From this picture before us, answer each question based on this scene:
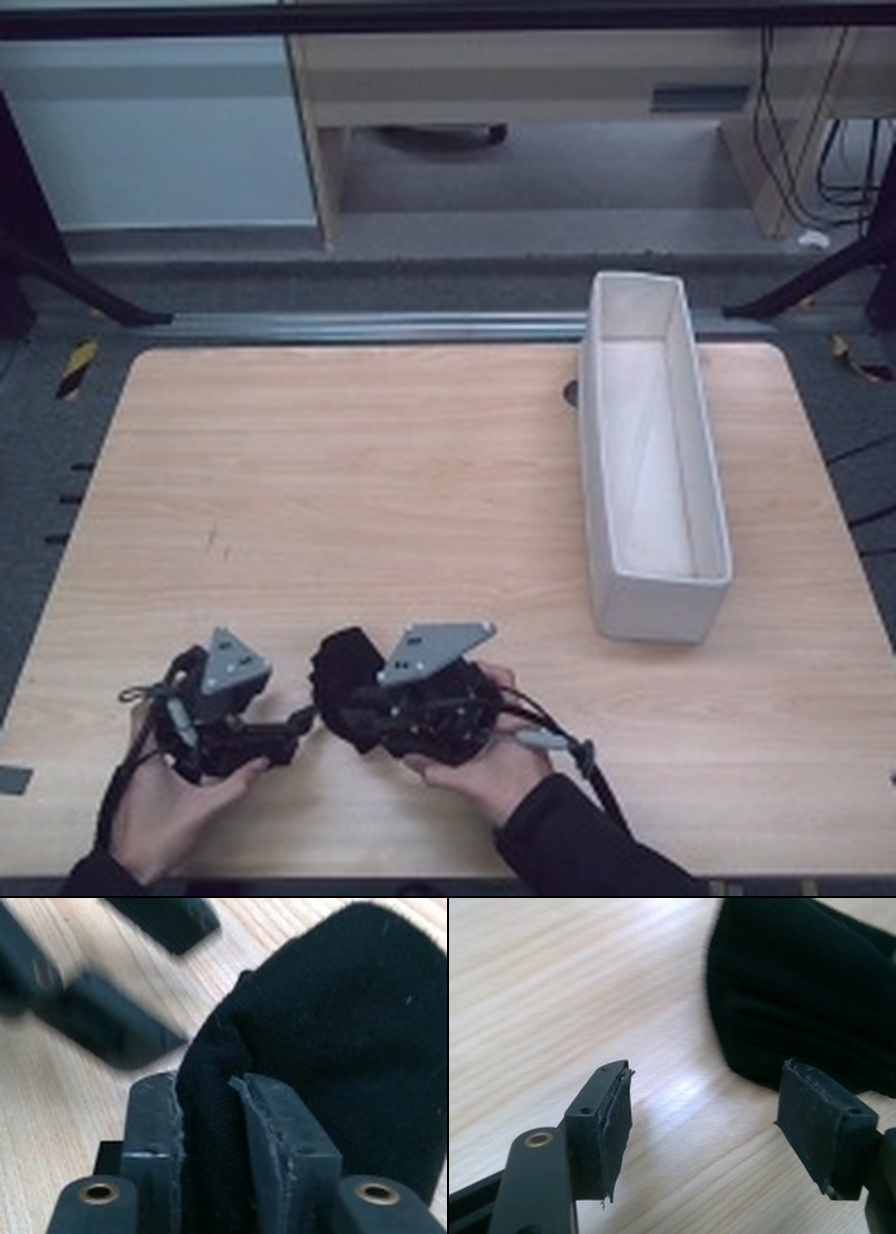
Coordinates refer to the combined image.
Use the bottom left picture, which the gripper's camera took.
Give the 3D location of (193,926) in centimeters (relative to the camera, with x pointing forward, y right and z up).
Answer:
(17.3, -1.1, 4.8)

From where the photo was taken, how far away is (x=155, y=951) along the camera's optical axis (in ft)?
0.686

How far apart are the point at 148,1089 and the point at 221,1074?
0.047 ft

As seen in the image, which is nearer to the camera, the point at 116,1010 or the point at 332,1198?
the point at 332,1198

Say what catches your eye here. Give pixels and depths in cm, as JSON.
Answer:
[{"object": "black cloth", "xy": [354, 1028], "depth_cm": 9.9}]

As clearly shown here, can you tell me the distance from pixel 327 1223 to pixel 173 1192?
23mm

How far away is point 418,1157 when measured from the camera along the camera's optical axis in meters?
0.100

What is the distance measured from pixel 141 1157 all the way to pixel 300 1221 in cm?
2.5

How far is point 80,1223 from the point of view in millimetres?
59

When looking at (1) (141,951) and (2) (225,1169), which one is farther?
(1) (141,951)

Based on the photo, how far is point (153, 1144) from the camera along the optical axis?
0.246 ft

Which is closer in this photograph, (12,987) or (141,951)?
(12,987)

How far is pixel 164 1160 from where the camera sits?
0.073 meters

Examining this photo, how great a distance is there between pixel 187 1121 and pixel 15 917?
67 mm

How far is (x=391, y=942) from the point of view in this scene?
0.098 m

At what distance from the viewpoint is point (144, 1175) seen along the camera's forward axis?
0.238ft

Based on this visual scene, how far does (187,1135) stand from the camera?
90 millimetres

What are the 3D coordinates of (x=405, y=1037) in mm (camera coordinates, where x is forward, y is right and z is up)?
(99, 34, 5)
